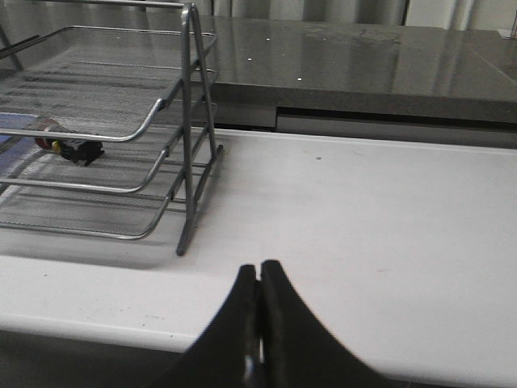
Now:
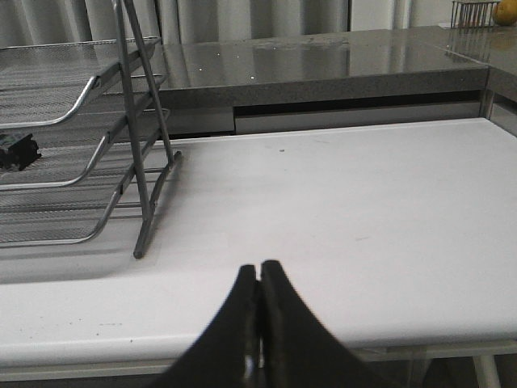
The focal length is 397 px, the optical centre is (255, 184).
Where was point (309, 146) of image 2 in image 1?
[345, 157]
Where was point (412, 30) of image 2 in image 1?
[468, 34]
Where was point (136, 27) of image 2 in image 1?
[200, 38]
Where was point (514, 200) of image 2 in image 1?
out of view
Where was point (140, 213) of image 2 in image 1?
[184, 208]
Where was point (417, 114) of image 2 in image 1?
[456, 136]
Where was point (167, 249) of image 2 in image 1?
[205, 250]
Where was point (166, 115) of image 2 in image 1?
[214, 111]
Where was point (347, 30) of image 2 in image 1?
[402, 24]
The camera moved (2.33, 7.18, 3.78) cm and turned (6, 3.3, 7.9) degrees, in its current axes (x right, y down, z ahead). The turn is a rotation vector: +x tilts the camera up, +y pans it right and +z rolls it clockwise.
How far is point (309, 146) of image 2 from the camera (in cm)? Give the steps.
Match in image 1: (345, 157)
Lens distortion: small
With the camera's turn undone = (345, 157) rotated by (-6, -3.3, -7.9) degrees = (319, 188)
Disparity in y = 188 − 146 = 42 px
Pixels from centre = 188 − 184 = 4 px
Depth = (focal length × move down − pixels from centre × move ahead) ÷ disparity = (397 × 7.18 − 4 × 3.78) ÷ 42 = (2850.46 − 15.12) ÷ 42 = 2835.34 ÷ 42 = 67.5 cm
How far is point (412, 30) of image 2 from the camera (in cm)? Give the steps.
Match in image 1: (468, 34)
Lens distortion: small
With the camera's turn undone = (468, 34) rotated by (-6, -3.3, -7.9) degrees = (414, 59)
Disparity in y = 59 − 30 = 29 px
Pixels from centre = 59 − 184 = -125 px
Depth = (focal length × move down − pixels from centre × move ahead) ÷ disparity = (397 × 7.18 − (-125) × 3.78) ÷ 29 = (2850.46 − (-472.5)) ÷ 29 = 3322.96 ÷ 29 = 114.6 cm
